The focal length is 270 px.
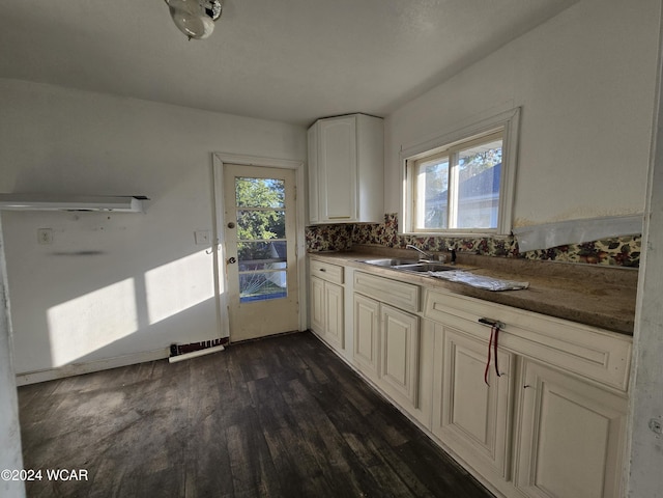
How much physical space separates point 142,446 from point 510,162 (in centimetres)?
266

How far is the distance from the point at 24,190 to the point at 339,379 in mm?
2750

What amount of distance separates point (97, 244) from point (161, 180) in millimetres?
723

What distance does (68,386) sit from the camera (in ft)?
6.81

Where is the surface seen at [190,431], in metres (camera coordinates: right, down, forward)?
(-0.84, 1.07, 1.60)

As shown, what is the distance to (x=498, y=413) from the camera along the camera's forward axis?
45.2 inches

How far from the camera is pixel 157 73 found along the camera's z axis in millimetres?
1895

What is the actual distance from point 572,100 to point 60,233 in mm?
3467

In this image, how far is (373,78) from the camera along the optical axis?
77.2 inches

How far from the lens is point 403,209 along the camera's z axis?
246cm

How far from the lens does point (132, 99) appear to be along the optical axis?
89.0 inches

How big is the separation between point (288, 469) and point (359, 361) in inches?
35.9

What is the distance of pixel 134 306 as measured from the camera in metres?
2.36

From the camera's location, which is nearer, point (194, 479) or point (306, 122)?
point (194, 479)

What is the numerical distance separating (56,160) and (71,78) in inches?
24.0

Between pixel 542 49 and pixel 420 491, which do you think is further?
pixel 542 49

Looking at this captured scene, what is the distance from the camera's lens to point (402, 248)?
2.47 metres

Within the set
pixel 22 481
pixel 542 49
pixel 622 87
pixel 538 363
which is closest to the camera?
pixel 22 481

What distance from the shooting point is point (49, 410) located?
5.91 feet

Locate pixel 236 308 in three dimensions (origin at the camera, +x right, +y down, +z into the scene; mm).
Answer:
(-968, 608, 2770)

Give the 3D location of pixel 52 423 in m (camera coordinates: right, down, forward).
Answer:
(-1.73, 1.08, 1.68)

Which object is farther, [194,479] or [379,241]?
[379,241]

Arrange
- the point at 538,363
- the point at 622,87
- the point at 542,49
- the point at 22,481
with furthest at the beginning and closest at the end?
the point at 542,49
the point at 622,87
the point at 538,363
the point at 22,481
